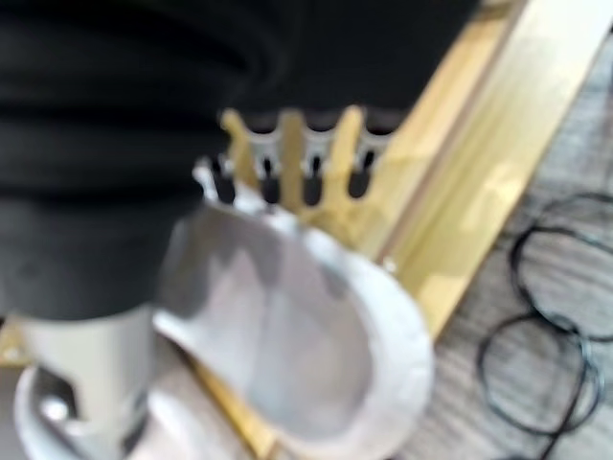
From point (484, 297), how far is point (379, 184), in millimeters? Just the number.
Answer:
281
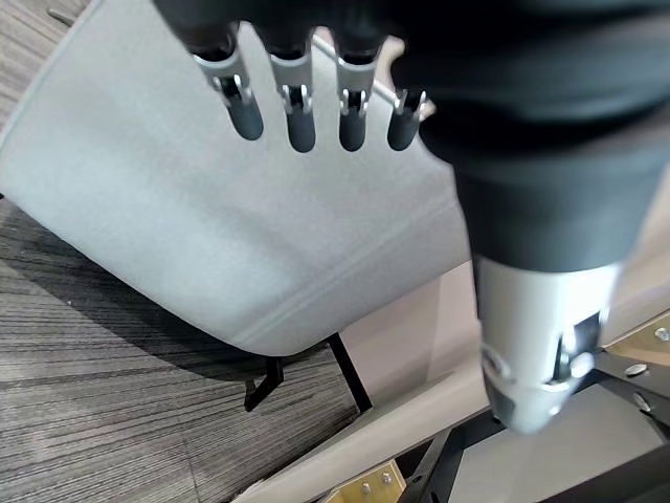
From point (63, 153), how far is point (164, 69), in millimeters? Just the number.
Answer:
162
